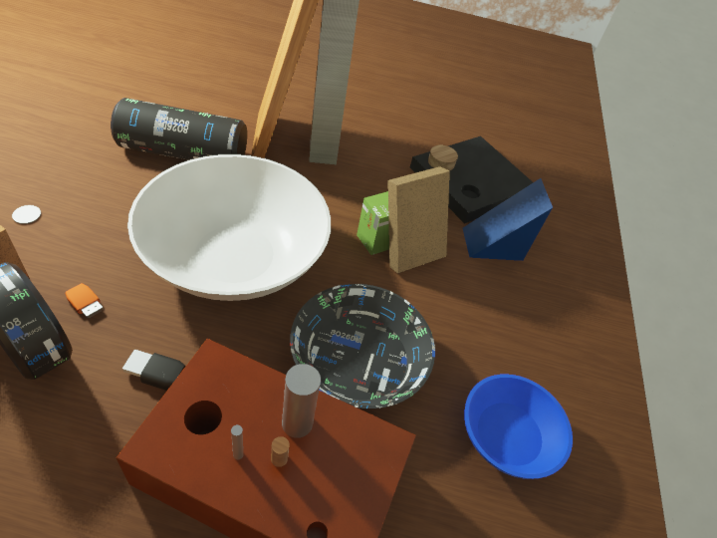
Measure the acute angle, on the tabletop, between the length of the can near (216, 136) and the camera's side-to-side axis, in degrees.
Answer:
roughly 7°
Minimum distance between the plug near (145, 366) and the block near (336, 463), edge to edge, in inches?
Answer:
roughly 0.5 in
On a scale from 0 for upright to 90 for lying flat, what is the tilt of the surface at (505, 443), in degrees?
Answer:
roughly 90°
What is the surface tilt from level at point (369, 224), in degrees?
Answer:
roughly 90°
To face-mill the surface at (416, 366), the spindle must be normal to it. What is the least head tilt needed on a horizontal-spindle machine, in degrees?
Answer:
roughly 36°
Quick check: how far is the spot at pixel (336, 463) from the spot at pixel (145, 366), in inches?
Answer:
roughly 6.8 in
